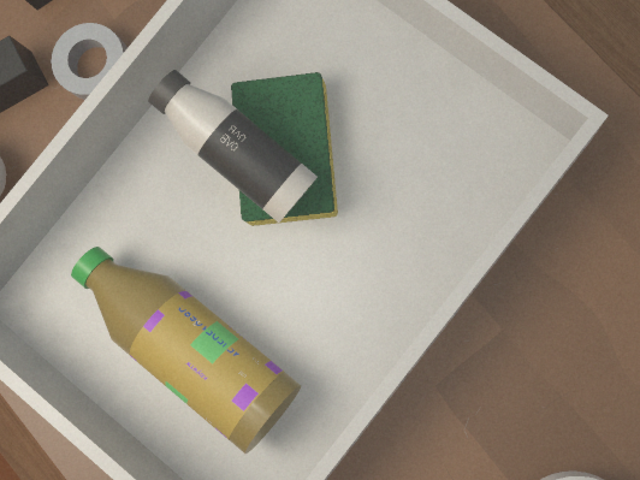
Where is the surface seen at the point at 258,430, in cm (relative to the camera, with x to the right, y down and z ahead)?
(-4.2, 12.9, 61.6)

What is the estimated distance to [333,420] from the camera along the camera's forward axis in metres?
0.670

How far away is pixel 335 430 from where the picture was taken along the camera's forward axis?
0.669 metres

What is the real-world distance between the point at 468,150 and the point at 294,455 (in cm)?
26.4

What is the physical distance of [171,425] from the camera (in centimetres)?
68.6

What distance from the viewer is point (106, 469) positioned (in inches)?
24.22

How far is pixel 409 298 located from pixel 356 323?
0.044 meters

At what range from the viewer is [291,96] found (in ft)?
2.215

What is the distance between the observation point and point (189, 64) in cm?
72.0

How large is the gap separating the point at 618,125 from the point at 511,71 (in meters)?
0.106

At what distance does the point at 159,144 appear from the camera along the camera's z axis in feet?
2.346

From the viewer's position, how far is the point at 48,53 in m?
0.741

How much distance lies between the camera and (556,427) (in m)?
0.650

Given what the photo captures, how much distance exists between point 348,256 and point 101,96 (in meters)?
0.215

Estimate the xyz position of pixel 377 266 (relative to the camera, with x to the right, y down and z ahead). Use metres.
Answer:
(0.043, 0.020, 0.680)

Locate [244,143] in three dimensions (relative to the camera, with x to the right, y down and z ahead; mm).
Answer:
(-52, -66, 620)
